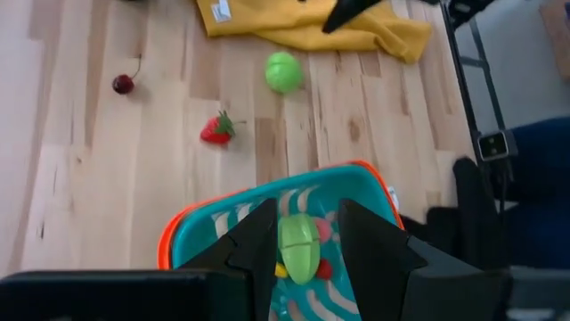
Only counting the approach direction, the green ball is forward of the fingertip plane by 29cm.
Only counting the approach direction, the cherry seen at 123,84 is forward of the fingertip plane by 23cm.
Only counting the approach direction, the red strawberry seen at 323,275 is forward of the fingertip plane by 18cm.
For the fingers to line up with the cherry seen at 123,84, the hand should shift 19cm left.
To line up with the green ball, the gripper must shift left.
To center on the red strawberry seen at 323,275, the arm must translate right.
